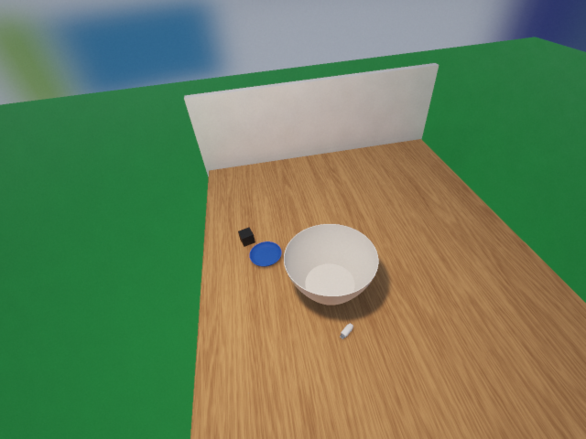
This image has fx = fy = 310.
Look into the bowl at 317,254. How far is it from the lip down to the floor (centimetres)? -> 8.3
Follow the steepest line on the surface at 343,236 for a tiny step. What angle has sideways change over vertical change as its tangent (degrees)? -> 19
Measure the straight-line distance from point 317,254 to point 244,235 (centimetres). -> 17.3
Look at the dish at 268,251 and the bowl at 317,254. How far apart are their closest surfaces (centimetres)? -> 5.8
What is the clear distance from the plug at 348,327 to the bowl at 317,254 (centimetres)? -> 3.7
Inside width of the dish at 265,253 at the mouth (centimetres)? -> 6.8
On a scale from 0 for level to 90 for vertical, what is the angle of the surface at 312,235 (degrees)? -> 73
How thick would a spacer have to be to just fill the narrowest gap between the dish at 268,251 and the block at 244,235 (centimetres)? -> 1.7
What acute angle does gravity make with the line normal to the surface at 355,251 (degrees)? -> 66
